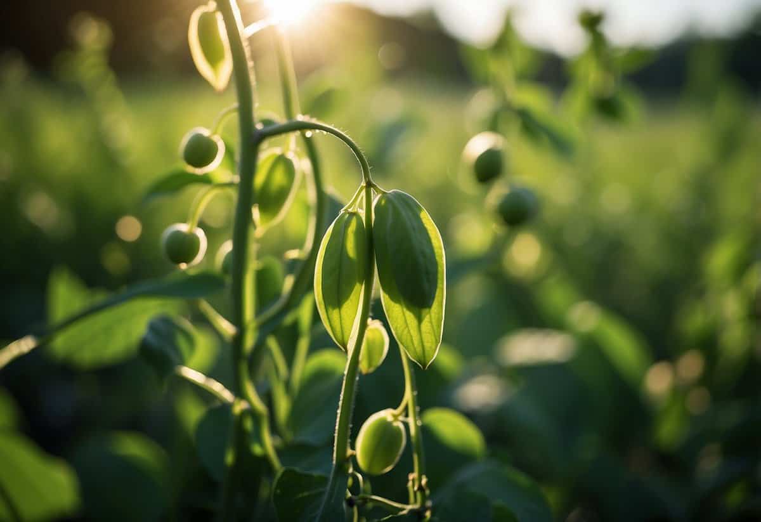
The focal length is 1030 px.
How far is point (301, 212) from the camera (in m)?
0.43
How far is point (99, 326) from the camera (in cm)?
40.3
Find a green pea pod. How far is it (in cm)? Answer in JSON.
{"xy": [409, 274], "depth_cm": 27.4}
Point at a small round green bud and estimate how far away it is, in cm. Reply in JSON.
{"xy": [380, 442], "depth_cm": 30.5}
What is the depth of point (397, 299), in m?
0.28
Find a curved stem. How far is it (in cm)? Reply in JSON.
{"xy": [414, 432], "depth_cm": 31.0}
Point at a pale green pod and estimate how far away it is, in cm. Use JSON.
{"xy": [342, 275], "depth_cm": 28.1}
